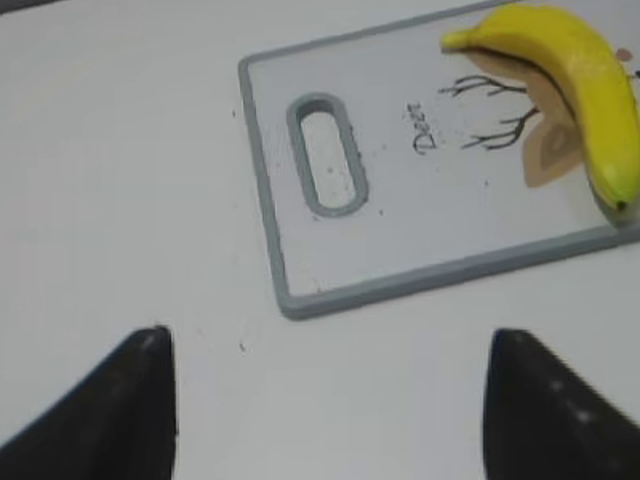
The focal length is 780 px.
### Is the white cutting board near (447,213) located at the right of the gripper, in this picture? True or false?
true

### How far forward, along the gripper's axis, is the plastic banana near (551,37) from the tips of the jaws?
38.8 centimetres

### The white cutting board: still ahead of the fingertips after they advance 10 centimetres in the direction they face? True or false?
true

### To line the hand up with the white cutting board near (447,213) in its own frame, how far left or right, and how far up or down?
right 7.1 centimetres, down 10.4 centimetres

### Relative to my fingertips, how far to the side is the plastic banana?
right 14.2 centimetres

